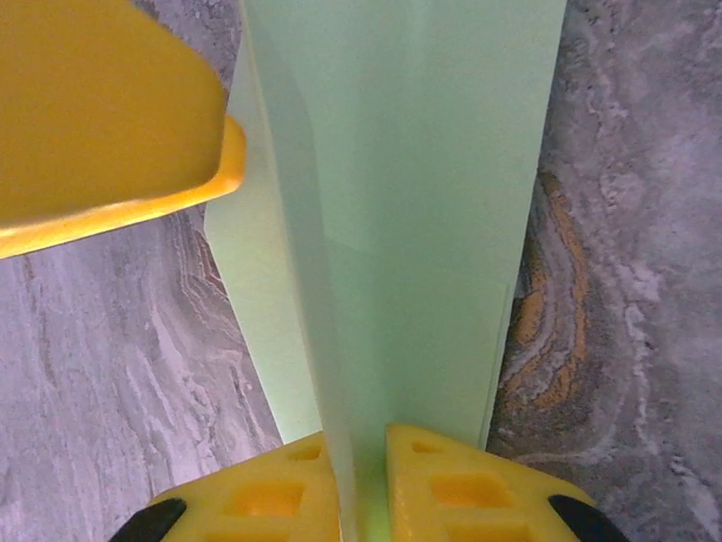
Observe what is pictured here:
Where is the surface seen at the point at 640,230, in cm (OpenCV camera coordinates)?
(4.5, -0.6, 7.4)

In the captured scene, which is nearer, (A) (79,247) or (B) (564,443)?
(B) (564,443)

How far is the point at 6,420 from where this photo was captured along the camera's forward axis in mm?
220

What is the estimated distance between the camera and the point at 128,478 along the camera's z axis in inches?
6.12

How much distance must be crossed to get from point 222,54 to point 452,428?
124 mm

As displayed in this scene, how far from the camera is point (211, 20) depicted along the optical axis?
0.473 ft

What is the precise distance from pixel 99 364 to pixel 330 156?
12.8 cm

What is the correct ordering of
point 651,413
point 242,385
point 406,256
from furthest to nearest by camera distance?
point 242,385 → point 406,256 → point 651,413

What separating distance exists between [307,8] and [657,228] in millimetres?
92

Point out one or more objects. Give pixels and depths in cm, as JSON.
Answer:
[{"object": "sheet", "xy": [431, 204], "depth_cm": 9.0}]

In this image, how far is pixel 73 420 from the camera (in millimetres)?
181

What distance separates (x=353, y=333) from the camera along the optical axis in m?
0.095

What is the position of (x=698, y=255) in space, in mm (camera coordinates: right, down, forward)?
(51, -2, 69)

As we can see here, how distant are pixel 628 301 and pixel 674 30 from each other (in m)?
0.044

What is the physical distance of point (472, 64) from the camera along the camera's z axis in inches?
3.38

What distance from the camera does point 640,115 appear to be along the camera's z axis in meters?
0.075

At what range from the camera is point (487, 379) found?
0.277 ft

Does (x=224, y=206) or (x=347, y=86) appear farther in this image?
(x=224, y=206)
